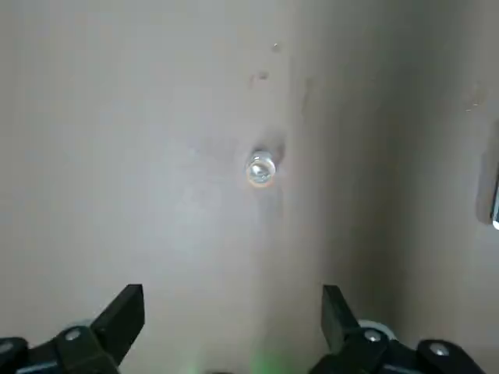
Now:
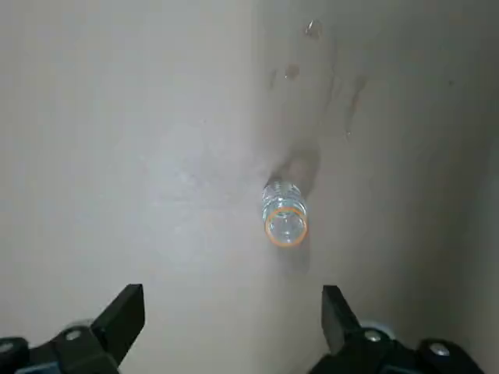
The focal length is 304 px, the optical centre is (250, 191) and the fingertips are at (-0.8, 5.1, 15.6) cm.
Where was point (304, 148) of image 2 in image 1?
[275, 128]
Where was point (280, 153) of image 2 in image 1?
[258, 133]
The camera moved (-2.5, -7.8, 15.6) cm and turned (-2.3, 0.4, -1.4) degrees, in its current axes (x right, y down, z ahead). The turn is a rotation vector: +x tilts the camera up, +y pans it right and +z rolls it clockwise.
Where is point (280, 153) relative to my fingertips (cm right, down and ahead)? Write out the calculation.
Match in image 1: (258, 133)
Lens distortion: small
Corrected for the turn = (258, 133) rotated by (2.3, -0.4, 1.4) degrees = (258, 120)
Parallax in y = 120 - 153 = -33 px
Pixels from centre = 120 - 191 = -71 px
Depth = (focal length * move down - pixels from centre * move ahead) / parallax = (304 * (-7.8) - (-71) * 15.6) / (-33) = (-2371.2 - (-1107.6)) / (-33) = -1263.6 / (-33) = 38.3 cm
Right of the camera = (x - centre x) * depth / focal length = (280 - 250) * 38.3 / 304 = 3.8 cm
Down from the camera = (y - centre y) * depth / focal length = (153 - 191) * 38.3 / 304 = -4.8 cm
From the fingertips = (right, down, depth) - fingertips = (3.8, -4.8, 38.3) - (-0.8, 5.1, 15.6) = (4.6, -9.9, 22.7) cm
Is that point where the fingertips would close? no
